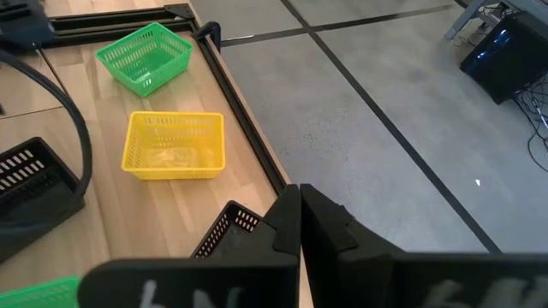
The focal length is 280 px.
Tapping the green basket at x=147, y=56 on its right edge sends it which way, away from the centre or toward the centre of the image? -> Away from the centre.
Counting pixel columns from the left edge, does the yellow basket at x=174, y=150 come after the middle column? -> No.
